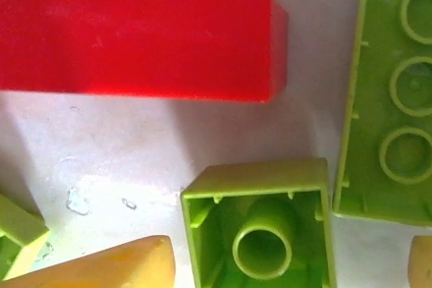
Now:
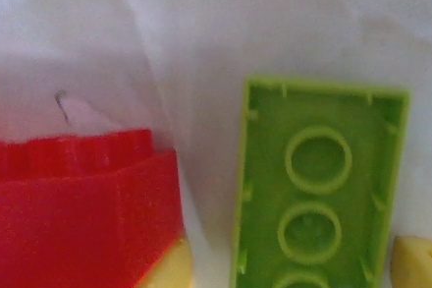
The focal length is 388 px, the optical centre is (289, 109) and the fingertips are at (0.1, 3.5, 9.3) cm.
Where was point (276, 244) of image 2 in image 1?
[387, 96]
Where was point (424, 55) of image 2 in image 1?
out of view
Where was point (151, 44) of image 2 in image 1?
out of view
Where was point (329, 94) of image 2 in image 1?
out of view
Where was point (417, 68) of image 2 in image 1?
out of view
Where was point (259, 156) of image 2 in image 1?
[377, 8]
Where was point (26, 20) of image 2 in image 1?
out of view
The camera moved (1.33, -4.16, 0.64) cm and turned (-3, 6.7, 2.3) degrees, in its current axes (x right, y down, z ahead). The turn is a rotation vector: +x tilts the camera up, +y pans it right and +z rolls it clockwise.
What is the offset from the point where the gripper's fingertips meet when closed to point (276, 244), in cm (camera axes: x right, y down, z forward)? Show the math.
Match in image 1: (387, 96)
Lens distortion: small
Corrected for the turn = (387, 96) rotated by (3, -6.7, -2.3) degrees = (339, 73)
Disparity in y = 73 - 244 = -171 px
Pixels from centre = 73 - 109 = -36 px
Depth = (focal length * move down - pixels from centre * move ahead) / disparity = (388 * (-4.16) - (-36) * 0.64) / (-171) = (-1614.08 - (-23.04)) / (-171) = -1591.04 / (-171) = 9.3 cm
Right of the camera = (x - centre x) * depth / focal length = (276 - 289) * 9.3 / 388 = -0.3 cm
Down from the camera = (y - centre y) * depth / focal length = (244 - 109) * 9.3 / 388 = 3.2 cm
From the fingertips = (right, down, depth) - fingertips = (-0.3, 3.2, 9.3) - (0.1, 3.5, 9.3) = (-0.4, -0.3, 0.0) cm
If I closed now, would that point be between the fingertips? yes
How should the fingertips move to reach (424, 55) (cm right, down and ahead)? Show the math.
Match in image 1: out of view, so can't triangulate
Depth: about 8.5 cm
Right of the camera = (x - centre x) * depth / focal length = (424 - 289) * 8.5 / 388 = 3.0 cm
Down from the camera = (y - centre y) * depth / focal length = (55 - 109) * 8.5 / 388 = -1.2 cm
From the fingertips = (right, down, depth) - fingertips = (3.0, -1.2, 8.5) - (0.1, 3.5, 9.3) = (2.9, -4.7, -0.8) cm
If I closed now, would that point be between the fingertips? no
